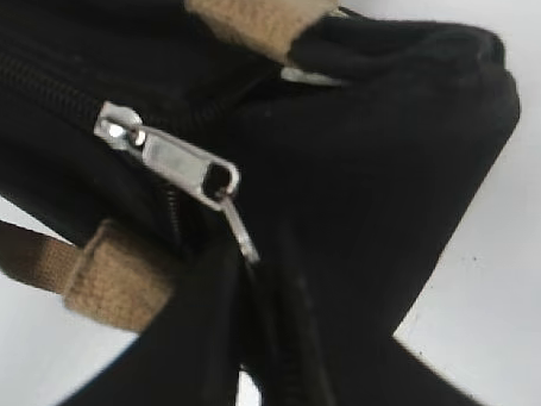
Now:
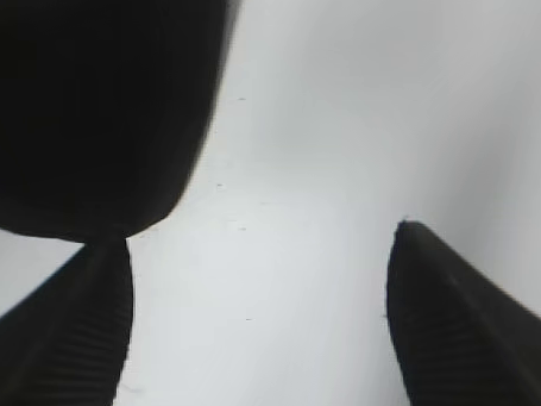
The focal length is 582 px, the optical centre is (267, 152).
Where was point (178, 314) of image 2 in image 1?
out of view
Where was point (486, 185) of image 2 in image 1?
out of view
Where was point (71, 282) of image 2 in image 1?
on the gripper
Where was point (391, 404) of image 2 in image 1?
out of view
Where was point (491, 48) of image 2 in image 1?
out of view
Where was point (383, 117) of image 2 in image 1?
out of view
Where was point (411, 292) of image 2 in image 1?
on the gripper
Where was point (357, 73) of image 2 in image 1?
out of view
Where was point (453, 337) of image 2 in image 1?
on the gripper
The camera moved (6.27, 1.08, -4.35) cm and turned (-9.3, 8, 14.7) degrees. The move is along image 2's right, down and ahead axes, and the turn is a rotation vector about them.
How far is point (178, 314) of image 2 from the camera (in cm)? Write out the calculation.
Same point in image 1: out of view, so can't triangulate
Estimated depth ≈ 37.3 cm
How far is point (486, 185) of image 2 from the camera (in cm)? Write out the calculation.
Same point in image 1: out of view, so can't triangulate
Estimated depth ≈ 33.5 cm
